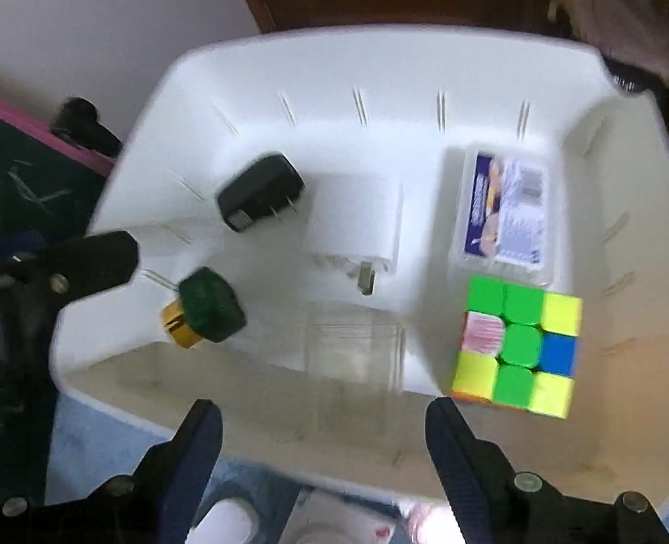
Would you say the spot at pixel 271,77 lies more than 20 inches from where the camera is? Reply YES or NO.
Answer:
NO
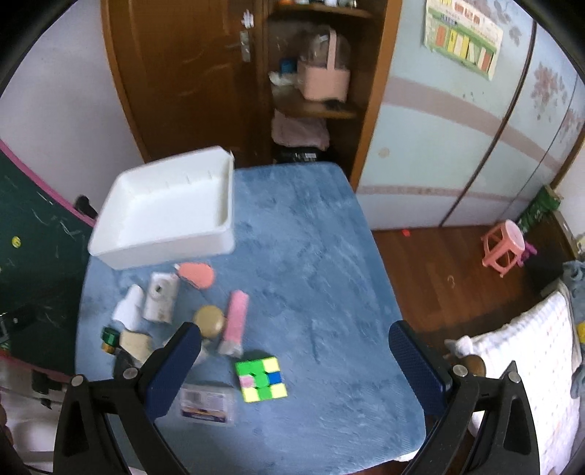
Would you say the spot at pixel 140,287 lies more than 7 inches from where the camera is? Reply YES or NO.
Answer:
YES
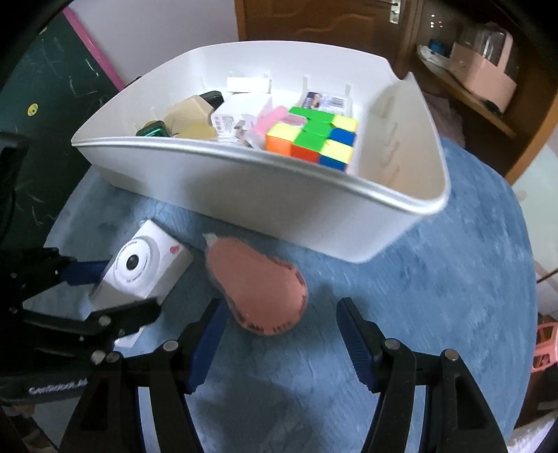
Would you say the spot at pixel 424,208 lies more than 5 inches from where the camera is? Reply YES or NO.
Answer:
NO
